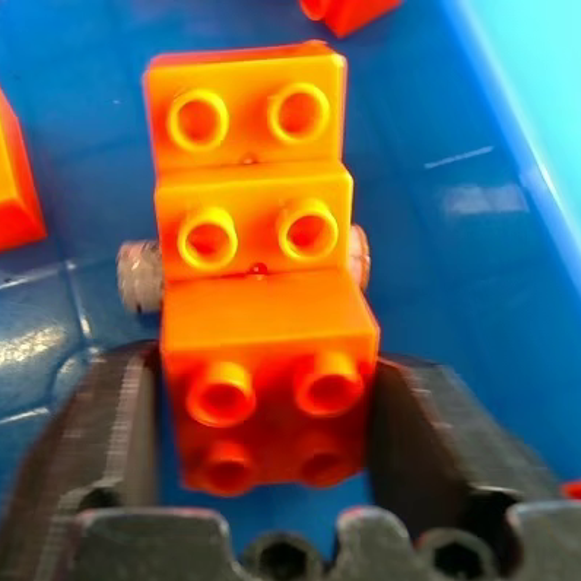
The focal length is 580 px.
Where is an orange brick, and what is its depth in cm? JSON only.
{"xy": [247, 105], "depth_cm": 9.1}
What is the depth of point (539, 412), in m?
0.11
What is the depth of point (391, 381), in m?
0.09
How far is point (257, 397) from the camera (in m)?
0.09
